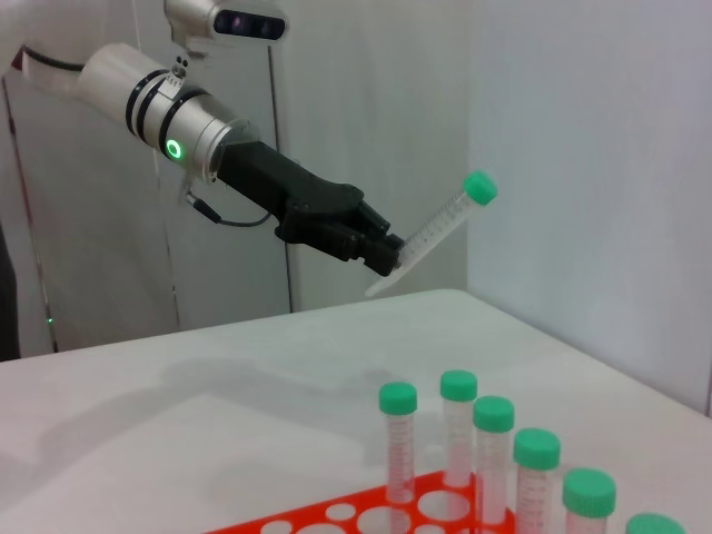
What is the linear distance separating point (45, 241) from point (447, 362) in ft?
5.74

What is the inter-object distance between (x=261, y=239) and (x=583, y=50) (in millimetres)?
1689

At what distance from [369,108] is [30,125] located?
3.612 feet

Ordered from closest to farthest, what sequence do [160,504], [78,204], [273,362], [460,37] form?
[160,504]
[273,362]
[460,37]
[78,204]

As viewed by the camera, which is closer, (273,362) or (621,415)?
(621,415)

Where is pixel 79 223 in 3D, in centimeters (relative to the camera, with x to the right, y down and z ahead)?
(-87.8, -14.2, 209.8)

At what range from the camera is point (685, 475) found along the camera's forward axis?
507mm

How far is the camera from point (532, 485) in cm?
31.2

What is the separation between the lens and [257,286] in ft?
7.56

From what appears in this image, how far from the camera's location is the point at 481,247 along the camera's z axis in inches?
35.69

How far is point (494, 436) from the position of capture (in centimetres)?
34.1

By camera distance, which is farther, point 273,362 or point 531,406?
point 273,362

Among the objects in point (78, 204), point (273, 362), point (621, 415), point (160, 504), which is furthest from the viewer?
point (78, 204)

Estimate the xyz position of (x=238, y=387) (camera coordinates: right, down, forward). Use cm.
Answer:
(-12.3, 11.7, 66.5)

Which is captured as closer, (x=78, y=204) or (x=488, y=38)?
(x=488, y=38)

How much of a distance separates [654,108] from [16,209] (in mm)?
1940

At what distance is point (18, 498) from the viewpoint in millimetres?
493

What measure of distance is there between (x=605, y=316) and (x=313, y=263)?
54.37 inches

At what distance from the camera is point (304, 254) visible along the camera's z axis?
2095 mm

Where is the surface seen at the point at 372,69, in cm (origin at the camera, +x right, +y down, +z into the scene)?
(1.8, -42.6, 144.2)

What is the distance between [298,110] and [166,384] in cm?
138.6

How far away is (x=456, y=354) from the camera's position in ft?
2.42

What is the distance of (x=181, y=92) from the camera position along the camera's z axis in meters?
0.51
